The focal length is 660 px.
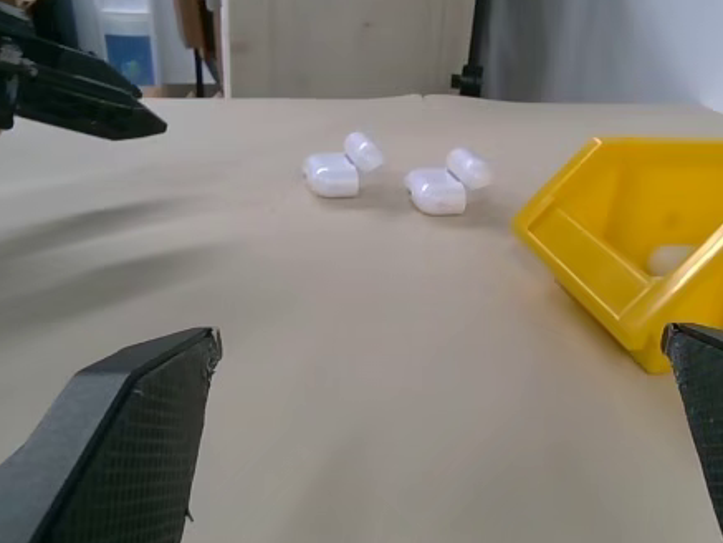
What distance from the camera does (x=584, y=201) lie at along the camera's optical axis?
1.223 ft

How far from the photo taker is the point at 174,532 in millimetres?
82

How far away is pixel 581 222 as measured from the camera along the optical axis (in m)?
0.38

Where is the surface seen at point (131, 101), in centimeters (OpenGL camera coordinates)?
(-14.1, 10.4, -41.6)

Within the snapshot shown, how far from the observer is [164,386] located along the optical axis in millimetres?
84

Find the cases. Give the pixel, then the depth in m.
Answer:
(434, 192), 0.452 m

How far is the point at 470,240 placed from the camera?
0.43 m

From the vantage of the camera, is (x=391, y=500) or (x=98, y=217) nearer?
(x=391, y=500)

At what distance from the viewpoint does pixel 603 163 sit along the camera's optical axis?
364 mm

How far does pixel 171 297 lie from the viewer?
0.35 metres

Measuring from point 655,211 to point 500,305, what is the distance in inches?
4.88

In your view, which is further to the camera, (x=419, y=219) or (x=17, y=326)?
(x=419, y=219)

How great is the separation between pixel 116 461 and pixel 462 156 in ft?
1.38

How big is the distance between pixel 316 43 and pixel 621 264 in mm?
790

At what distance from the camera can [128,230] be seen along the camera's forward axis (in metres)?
0.41

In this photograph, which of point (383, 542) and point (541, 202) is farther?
point (541, 202)

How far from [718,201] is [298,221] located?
27.3cm

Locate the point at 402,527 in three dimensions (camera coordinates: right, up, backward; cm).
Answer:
(1.4, -8.5, -21.3)
